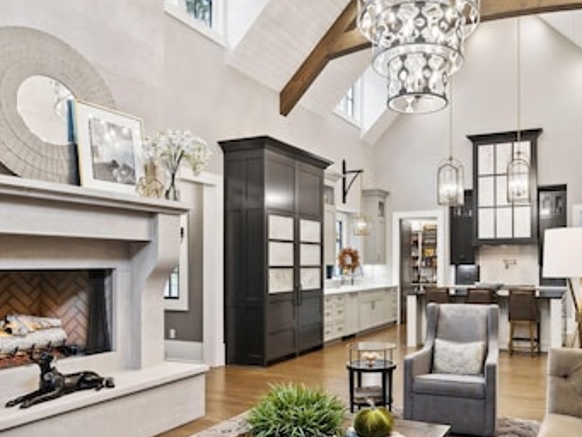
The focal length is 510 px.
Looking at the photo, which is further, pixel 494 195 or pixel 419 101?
pixel 494 195

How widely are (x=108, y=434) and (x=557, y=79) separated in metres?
8.88

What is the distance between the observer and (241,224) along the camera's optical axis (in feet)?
20.9

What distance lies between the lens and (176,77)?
5.88 m

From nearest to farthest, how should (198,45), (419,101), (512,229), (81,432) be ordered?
(419,101), (81,432), (198,45), (512,229)

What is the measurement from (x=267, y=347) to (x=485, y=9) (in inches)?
196

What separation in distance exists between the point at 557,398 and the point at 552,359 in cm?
22

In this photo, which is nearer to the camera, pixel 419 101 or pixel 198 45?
pixel 419 101

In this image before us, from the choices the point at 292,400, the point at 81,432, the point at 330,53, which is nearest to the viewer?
the point at 292,400

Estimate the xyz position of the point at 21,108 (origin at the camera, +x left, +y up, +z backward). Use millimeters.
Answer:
(1628, 664, -3565)

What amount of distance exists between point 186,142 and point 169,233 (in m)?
0.71

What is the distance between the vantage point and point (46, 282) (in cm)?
394

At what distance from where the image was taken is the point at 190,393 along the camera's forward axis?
408 centimetres

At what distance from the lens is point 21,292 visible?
3789 millimetres

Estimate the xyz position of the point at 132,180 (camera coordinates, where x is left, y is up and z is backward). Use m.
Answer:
(1.12, 0.26, -4.02)

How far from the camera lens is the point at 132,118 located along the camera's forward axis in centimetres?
411

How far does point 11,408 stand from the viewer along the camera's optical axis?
10.2 ft

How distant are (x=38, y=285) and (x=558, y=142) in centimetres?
833

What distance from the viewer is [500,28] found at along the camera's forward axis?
9.31m

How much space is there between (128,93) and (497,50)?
7.49 m

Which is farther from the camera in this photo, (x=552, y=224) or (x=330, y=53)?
(x=552, y=224)

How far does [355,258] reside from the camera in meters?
8.90

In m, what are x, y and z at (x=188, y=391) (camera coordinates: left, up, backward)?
(0.77, -1.36, -4.07)
